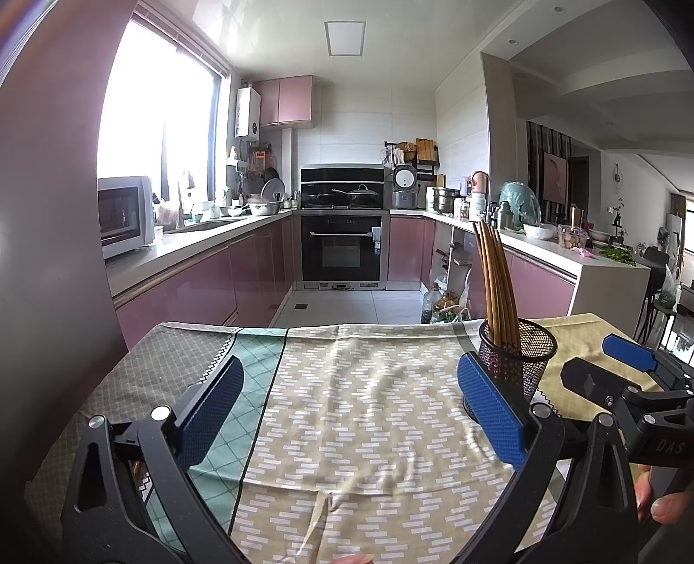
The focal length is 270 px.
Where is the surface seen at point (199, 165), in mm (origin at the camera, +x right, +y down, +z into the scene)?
(-1295, -985, 1884)

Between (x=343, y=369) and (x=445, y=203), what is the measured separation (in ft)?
6.866

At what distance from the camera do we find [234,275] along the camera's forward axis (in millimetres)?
1170

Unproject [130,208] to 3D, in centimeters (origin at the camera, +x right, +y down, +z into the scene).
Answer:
(-70.7, -23.3, 62.1)

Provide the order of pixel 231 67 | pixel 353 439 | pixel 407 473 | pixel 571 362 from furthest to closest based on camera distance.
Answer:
pixel 231 67, pixel 353 439, pixel 407 473, pixel 571 362

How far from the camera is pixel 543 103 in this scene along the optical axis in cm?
202.6

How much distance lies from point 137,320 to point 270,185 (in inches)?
77.27

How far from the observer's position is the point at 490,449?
0.652 feet

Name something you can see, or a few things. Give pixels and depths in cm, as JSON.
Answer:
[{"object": "patterned tablecloth", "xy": [355, 391], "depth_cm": 30.0}]

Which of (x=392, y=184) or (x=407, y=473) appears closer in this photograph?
(x=407, y=473)

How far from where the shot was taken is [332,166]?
2672 mm

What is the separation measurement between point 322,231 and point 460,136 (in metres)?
1.598

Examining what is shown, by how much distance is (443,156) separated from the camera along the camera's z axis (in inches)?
101.27

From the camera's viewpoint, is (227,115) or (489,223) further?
(227,115)

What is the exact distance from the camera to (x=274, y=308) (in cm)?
188.0

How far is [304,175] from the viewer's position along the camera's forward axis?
8.901ft

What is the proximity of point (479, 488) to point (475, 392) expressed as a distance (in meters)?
0.165

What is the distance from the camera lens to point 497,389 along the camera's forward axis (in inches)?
3.11
